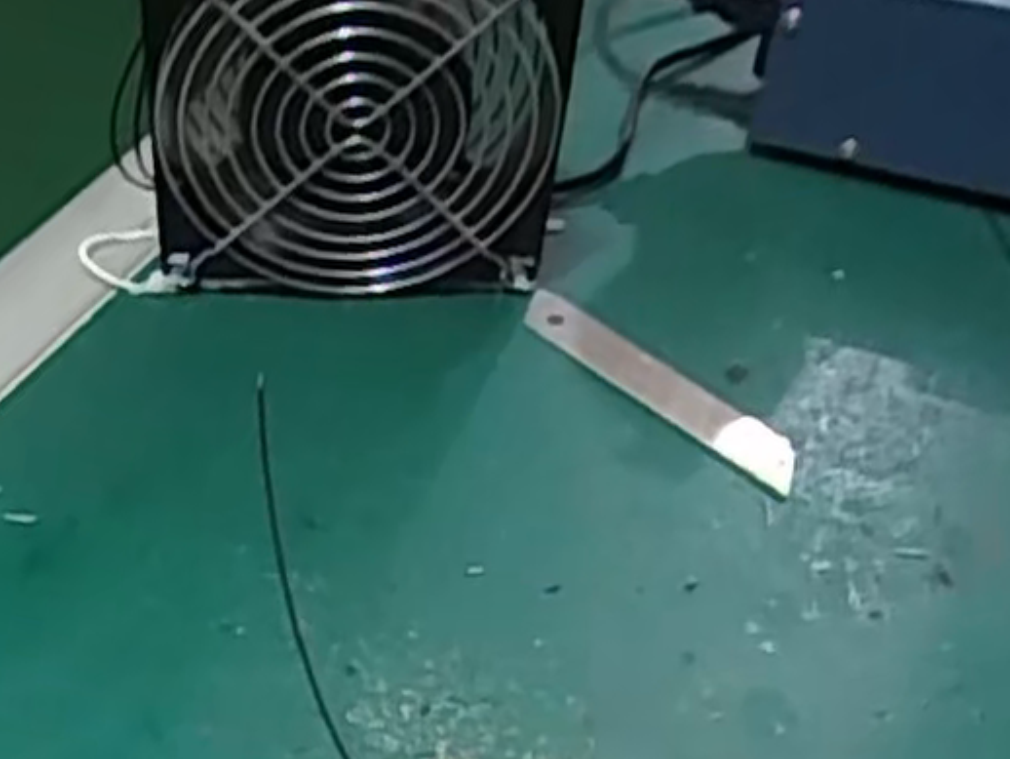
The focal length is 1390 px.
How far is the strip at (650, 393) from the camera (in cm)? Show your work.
Endpoints: (531, 299), (794, 476)
Actual size ≈ 9.6 cm
Apparent size = sqrt((794 - 531)^2 + (476 - 299)^2) = 317 px
Depth = focal length * actual size / apparent size = 1390 * 9.6 / 317 = 42.1 cm
